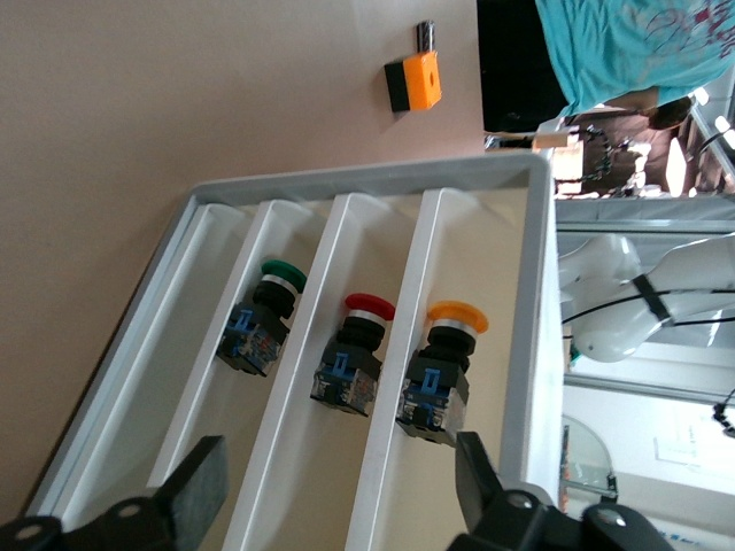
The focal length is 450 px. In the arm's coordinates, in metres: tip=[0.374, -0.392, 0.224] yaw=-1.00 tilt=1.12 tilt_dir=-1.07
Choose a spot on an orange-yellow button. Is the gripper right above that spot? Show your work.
Orange-yellow button: at (458, 315)
Spot straight below the gripper: (9, 365)
Gap right in the picture: about 0.115 m
Gap up in the picture: about 0.027 m
Picture right, in the arm's axes = (cos(yaw), sin(yaw)) = (cos(-1.00), sin(-1.00)) = (0.540, -0.841)
Picture up, in the arm's axes = (-sin(yaw), cos(yaw)) = (0.841, 0.540)
Move = gap right * picture right + gap up * picture up = 0.115 * (0.540, -0.841) + 0.027 * (0.841, 0.540) = (0.085, -0.082) m
Target = tip + move = (0.374, -0.392) + (0.085, -0.082) = (0.459, -0.474) m
Distance to move = sqrt(0.085^2 + (-0.082)^2) = 0.118 m
Lined up (within 0.02 m)? 0.118 >= 0.02, so no
